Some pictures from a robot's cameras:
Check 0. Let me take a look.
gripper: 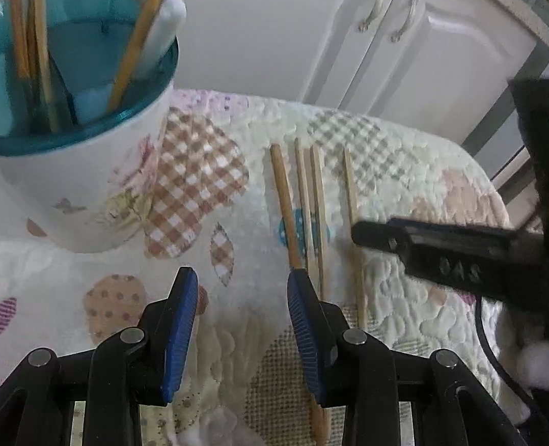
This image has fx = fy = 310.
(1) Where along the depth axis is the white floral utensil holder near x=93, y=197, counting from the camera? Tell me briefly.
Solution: Estimated at 4.9 inches.
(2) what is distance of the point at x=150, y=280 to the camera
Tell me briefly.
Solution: It's roughly 7.2 inches from the lens.
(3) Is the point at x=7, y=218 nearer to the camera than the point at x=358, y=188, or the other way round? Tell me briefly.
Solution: The nearer one is the point at x=7, y=218.
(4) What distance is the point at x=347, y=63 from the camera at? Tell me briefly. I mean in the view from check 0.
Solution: I'd say 20.5 inches.
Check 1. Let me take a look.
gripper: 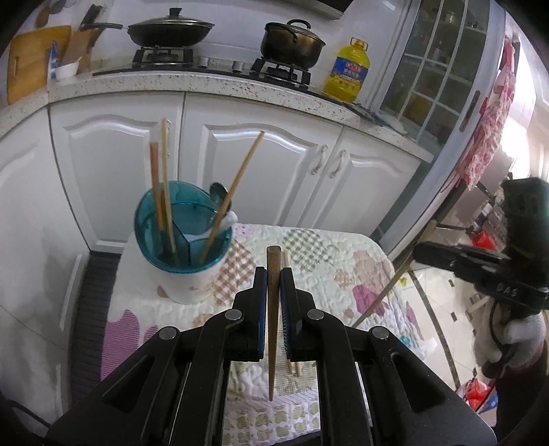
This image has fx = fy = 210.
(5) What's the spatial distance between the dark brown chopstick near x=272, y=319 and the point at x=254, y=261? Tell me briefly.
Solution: Just about 10.3 inches.
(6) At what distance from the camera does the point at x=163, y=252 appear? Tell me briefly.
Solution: Roughly 10.1 inches.
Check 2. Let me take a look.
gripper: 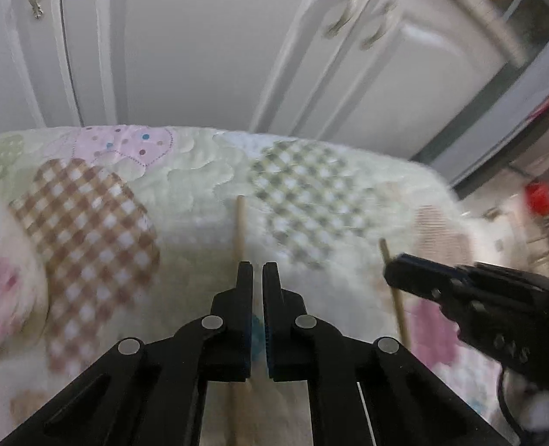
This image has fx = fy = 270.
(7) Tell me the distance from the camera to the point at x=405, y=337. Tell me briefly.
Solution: Approximately 7.3 inches.
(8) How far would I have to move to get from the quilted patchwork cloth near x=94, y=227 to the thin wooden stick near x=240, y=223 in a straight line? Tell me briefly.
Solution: Roughly 3.8 inches.
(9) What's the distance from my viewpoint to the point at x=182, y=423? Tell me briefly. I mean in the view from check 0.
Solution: 5.7 inches, roughly.
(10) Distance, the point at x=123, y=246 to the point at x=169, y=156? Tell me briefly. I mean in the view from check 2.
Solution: ~2.9 inches
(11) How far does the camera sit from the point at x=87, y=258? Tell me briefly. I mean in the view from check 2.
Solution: The depth is 5.2 inches.
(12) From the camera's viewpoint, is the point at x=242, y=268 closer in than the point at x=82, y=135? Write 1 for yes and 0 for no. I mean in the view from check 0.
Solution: 0
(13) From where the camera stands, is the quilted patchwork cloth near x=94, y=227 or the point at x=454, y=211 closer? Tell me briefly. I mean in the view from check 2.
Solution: Pretty sure it's the quilted patchwork cloth near x=94, y=227.
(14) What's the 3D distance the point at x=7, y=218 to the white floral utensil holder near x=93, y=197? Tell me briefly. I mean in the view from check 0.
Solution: Estimated: 4.7 inches.
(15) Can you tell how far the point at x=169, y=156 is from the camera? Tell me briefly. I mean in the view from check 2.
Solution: It's about 7.0 inches away.
